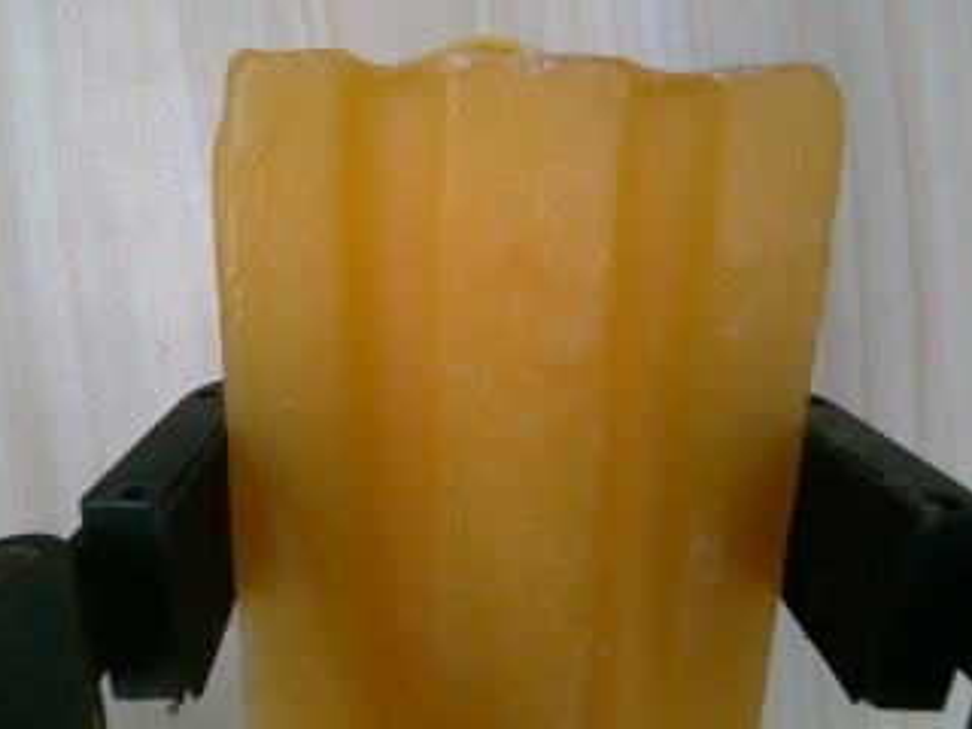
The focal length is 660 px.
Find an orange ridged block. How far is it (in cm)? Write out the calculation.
Location: (527, 226)
Endpoints: (229, 385), (806, 385)
Size in pixels = 806 − 229 = 577 px
Physical size ≈ 6.5 cm
Distance from the camera = focal length × physical size ÷ size in pixels = 660 × 6.5 ÷ 577 = 7.4 cm
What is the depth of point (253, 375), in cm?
7.3
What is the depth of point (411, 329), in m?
0.072
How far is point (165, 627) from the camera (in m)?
0.068
